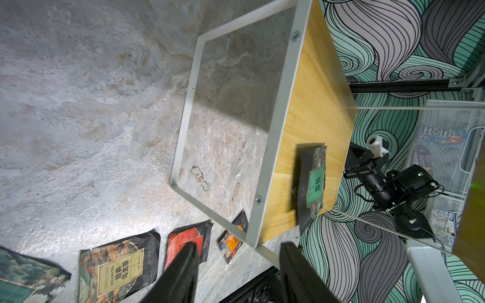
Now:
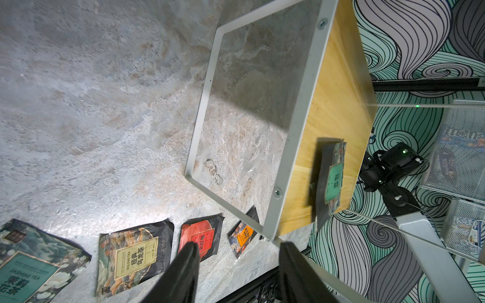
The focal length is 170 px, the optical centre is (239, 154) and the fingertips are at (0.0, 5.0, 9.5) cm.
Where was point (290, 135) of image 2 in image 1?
[269, 143]
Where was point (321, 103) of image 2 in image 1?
[298, 111]
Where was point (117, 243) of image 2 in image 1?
[99, 258]
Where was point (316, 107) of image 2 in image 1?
[293, 116]
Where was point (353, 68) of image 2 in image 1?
[329, 76]
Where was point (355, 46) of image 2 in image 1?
[329, 55]
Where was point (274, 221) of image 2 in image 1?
[256, 228]
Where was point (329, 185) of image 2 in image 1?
[310, 189]
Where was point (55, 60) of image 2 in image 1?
[24, 73]
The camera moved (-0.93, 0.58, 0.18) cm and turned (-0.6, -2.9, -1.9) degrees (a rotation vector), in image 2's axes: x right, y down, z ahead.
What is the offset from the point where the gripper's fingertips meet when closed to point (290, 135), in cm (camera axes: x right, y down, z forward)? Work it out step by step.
Same point in image 1: (269, 143)
Lens distortion: small
Without the rotation = (269, 143) rotated by (0.6, 2.9, 1.9) degrees = (278, 142)
Disparity in x = 278 - 290 = -12 px
Pixels from centre = 278 - 239 = 39 px
Depth = (focal length · move right - pixels from centre · move ahead) / disparity = (170 · (-0.93) - 39 · 0.18) / (-12) = (-158.1 - 7.02) / (-12) = -165.12 / (-12) = 13.8 cm
Right of the camera = (x - centre x) · depth / focal length = (290 - 239) · 13.8 / 170 = 4.1 cm
Down from the camera = (y - centre y) · depth / focal length = (135 - 154) · 13.8 / 170 = -1.5 cm
Offset = (right, down, depth) - fingertips = (4.1, -1.5, 13.8) - (0.0, 5.0, 9.5) = (4.1, -6.5, 4.3) cm
Would closing now pinch that exact spot? no
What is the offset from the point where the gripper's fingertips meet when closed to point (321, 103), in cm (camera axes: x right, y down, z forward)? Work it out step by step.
Same point in image 1: (298, 111)
Lens distortion: small
Without the rotation = (298, 111) rotated by (0.6, 2.9, 1.9) degrees = (309, 110)
Disparity in x = 309 - 321 = -12 px
Pixels from centre = 309 - 239 = 70 px
Depth = (focal length · move right - pixels from centre · move ahead) / disparity = (170 · (-0.93) - 70 · 0.18) / (-12) = (-158.1 - 12.6) / (-12) = -170.7 / (-12) = 14.2 cm
Right of the camera ≈ 6.9 cm
Down from the camera ≈ -4.0 cm
Offset = (right, down, depth) - fingertips = (6.9, -4.0, 14.2) - (0.0, 5.0, 9.5) = (6.9, -9.0, 4.7) cm
Would closing now pinch that exact spot? no
